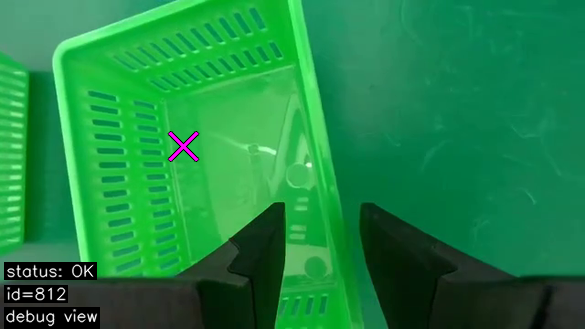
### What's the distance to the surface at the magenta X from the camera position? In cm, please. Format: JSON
{"answer_cm": 18.4}

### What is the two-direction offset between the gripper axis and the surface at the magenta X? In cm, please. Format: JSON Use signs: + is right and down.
{"right_cm": -8.0, "down_cm": -0.5}

